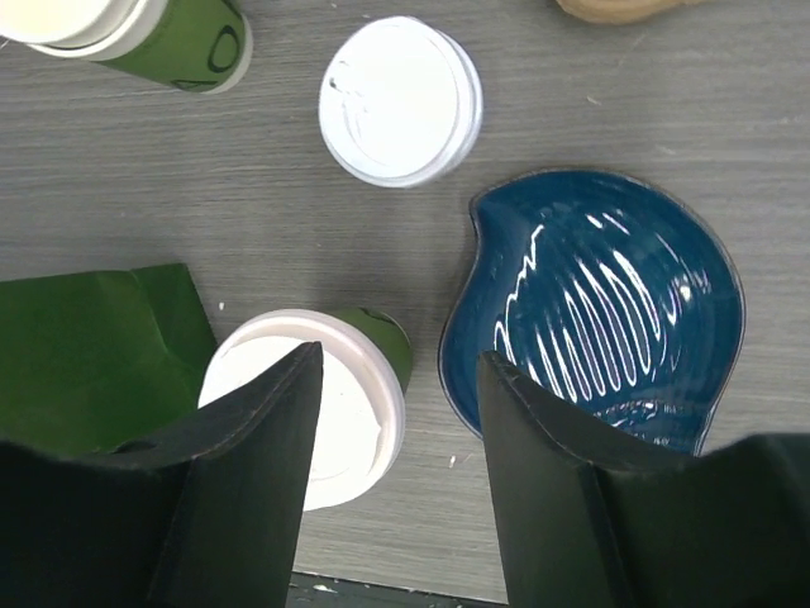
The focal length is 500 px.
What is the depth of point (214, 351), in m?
0.34
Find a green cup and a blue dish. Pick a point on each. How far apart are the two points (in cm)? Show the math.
Green cup: pixel (186, 44), depth ≈ 25.0 cm
Blue dish: pixel (603, 288), depth ≈ 27.3 cm
Offset across the image ≈ 25.3 cm
Depth offset = 27.3 - 25.0 = 2.3 cm
Straight-line distance = sqrt(offset across the image^2 + depth offset^2) = sqrt(25.3^2 + 2.3^2) = 25.4 cm
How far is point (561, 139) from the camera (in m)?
0.28
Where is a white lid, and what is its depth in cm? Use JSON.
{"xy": [361, 421], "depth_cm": 20.1}
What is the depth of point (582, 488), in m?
0.06
